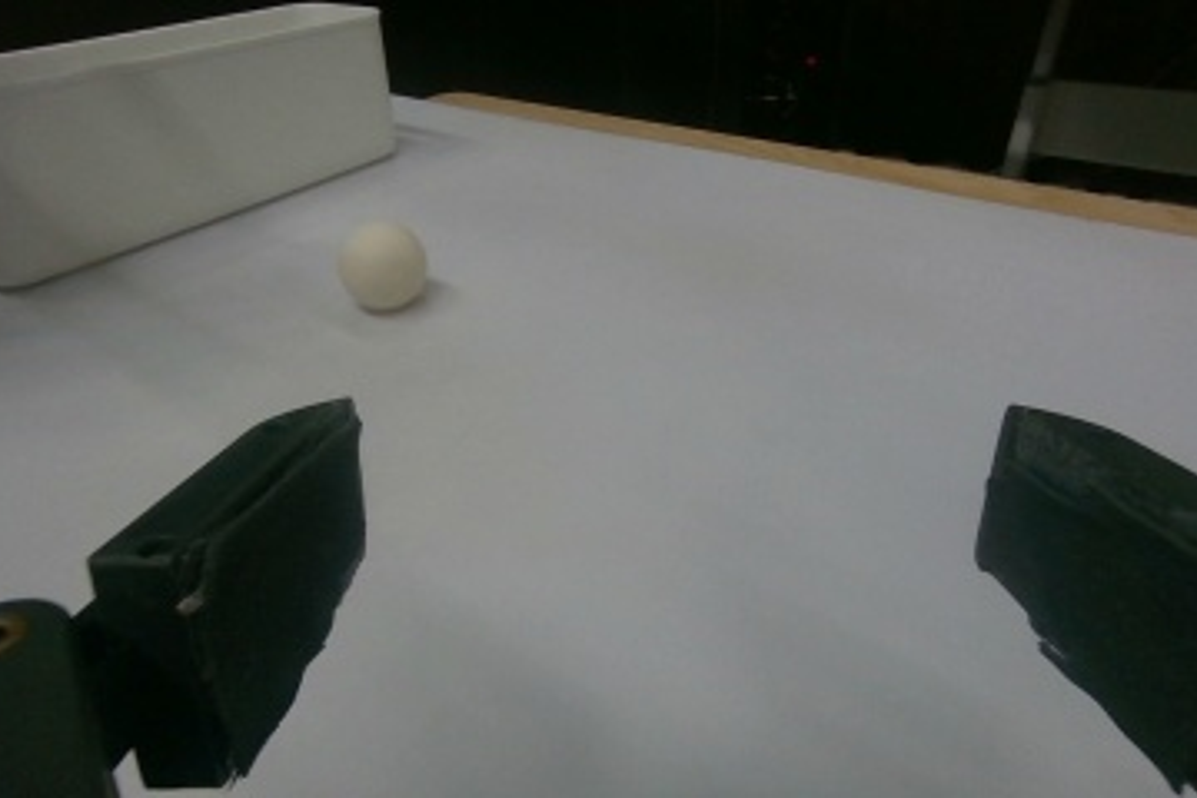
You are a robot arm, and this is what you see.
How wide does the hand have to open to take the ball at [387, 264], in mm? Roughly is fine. 40 millimeters
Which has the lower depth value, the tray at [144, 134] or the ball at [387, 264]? The ball
